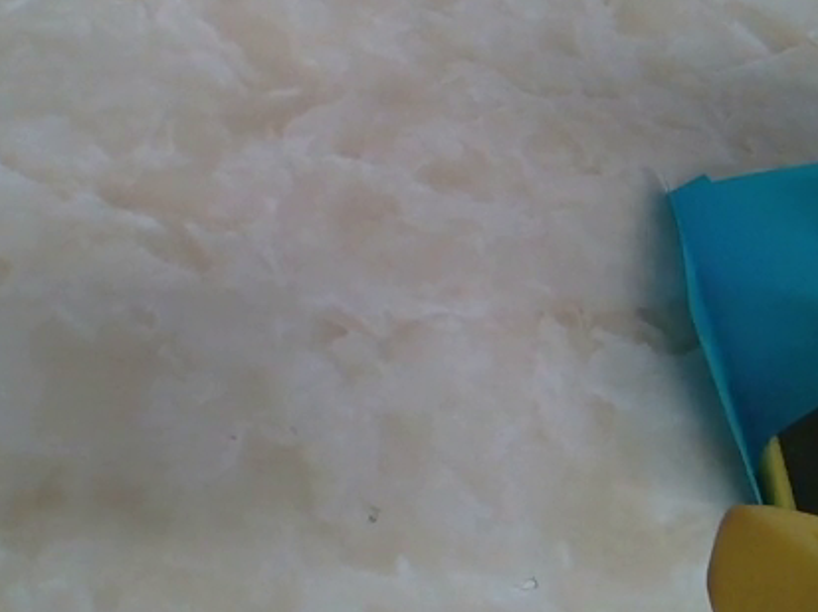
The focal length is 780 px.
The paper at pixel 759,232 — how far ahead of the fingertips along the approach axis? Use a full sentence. The gripper's remaining advance to be level with the paper at pixel 759,232 is 215 mm.
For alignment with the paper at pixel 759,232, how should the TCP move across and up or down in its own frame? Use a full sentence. The alignment correction needed for the paper at pixel 759,232 in gripper coordinates is 174 mm to the right and 55 mm down.
